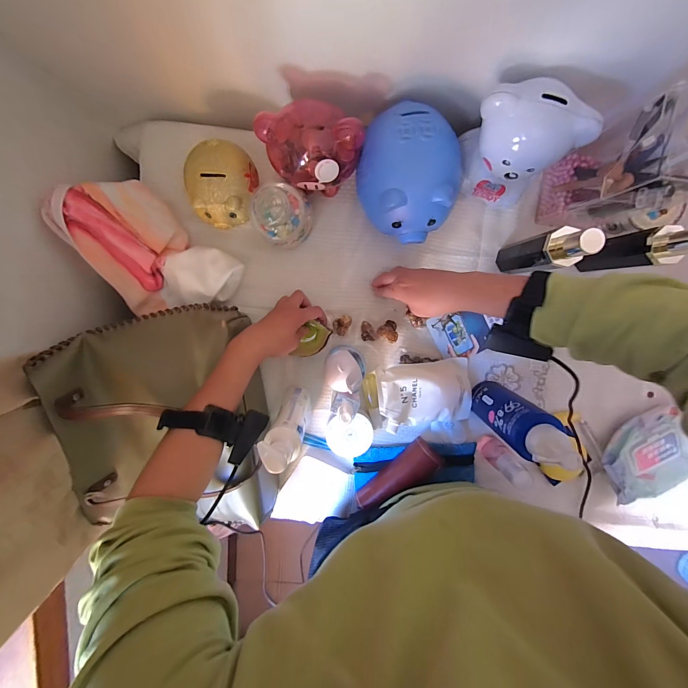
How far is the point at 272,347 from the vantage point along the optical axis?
44.2 cm

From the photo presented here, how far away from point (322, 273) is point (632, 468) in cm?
61.9

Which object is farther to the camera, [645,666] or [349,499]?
[349,499]

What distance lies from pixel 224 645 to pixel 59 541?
36.0 cm

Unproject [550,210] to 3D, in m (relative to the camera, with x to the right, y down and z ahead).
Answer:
(0.310, -0.201, 0.490)

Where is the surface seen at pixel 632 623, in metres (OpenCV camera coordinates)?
(0.151, 0.146, 0.171)

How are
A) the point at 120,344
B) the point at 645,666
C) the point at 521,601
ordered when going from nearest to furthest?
1. the point at 645,666
2. the point at 521,601
3. the point at 120,344

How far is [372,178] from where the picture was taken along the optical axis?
422 millimetres

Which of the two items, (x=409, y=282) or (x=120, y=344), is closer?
(x=409, y=282)

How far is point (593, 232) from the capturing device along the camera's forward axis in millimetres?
356

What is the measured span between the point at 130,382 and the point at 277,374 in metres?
0.211

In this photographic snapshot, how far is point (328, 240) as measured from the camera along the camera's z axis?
0.524 m

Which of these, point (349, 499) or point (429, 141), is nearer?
point (429, 141)

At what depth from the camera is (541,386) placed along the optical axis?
0.558m

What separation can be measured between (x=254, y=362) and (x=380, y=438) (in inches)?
10.52

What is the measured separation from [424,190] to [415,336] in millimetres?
226

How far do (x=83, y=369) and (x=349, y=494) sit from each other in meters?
0.460

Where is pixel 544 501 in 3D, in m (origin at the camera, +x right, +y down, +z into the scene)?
(0.358, 0.281, 0.581)

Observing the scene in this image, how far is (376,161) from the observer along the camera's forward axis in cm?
41.4

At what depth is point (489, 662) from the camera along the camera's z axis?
182 mm

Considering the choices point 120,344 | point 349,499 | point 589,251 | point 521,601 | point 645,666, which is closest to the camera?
point 645,666

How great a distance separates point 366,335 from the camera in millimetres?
536

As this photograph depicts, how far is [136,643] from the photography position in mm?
223
